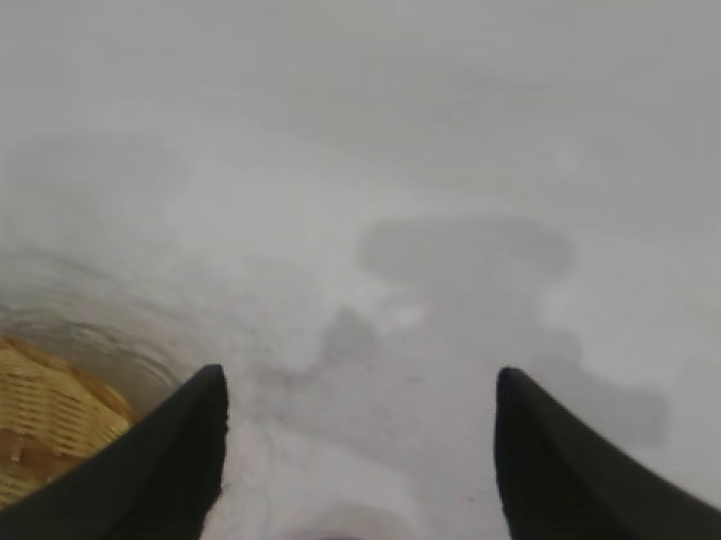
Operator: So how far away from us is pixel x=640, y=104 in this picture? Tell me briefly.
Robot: Measured from the camera, pixel x=640, y=104 is 25.9 cm away.
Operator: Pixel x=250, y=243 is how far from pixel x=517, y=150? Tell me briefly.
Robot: The straight-line distance between pixel x=517, y=150 and pixel x=250, y=243 is 13.4 cm.
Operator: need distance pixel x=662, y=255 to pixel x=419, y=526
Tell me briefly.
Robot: The 3D distance between pixel x=662, y=255 and pixel x=419, y=526 comes to 15.7 cm.
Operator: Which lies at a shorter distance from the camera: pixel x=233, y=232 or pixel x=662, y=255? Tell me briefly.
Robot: Depth-wise, of pixel x=233, y=232 and pixel x=662, y=255, the nearer is pixel x=662, y=255.
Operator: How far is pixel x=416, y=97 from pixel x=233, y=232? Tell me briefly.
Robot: Taking depth into account, pixel x=416, y=97 and pixel x=233, y=232 are 11.1 cm apart.
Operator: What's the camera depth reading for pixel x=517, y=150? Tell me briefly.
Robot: Along the camera's viewing axis, pixel x=517, y=150 is 26.8 cm out.
